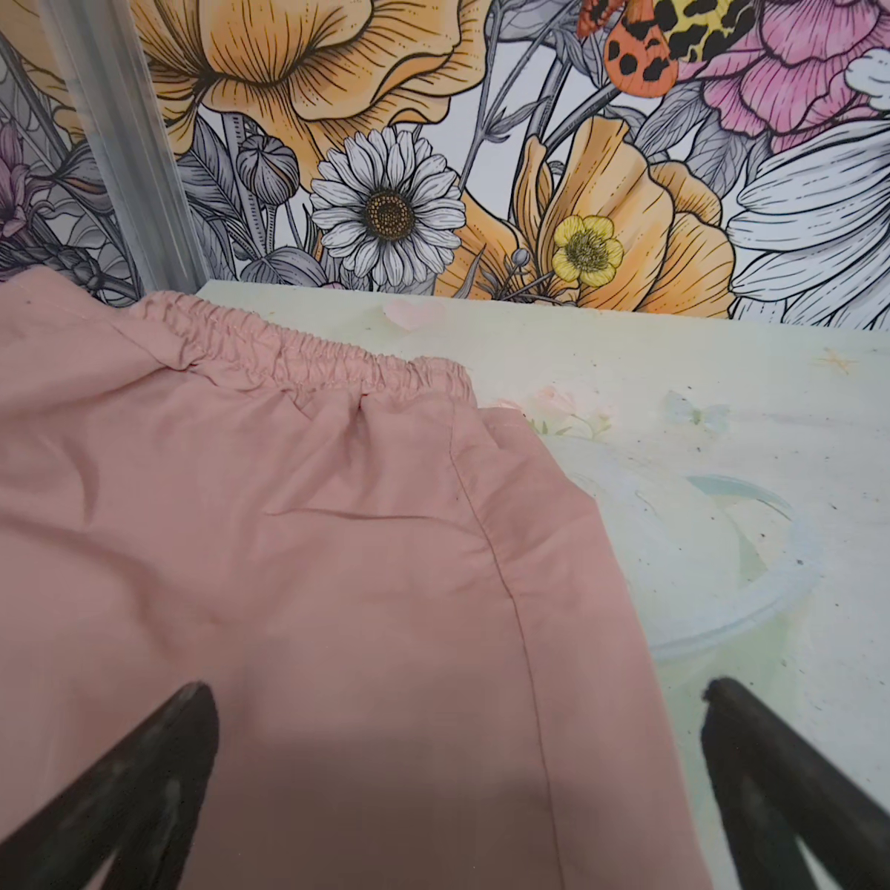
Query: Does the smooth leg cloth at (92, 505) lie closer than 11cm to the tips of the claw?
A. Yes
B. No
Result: B
